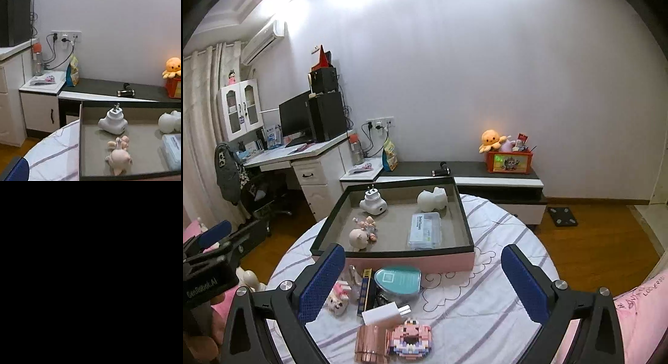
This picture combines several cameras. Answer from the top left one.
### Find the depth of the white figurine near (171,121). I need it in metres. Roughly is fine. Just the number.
0.41

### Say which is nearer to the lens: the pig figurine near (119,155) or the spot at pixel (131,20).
pig figurine near (119,155)

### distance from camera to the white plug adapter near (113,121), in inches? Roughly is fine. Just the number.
16

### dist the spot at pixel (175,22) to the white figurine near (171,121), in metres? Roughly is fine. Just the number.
1.16

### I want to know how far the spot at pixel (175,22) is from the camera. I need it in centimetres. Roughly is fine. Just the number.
128

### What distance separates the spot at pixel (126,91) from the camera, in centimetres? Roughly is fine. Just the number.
129

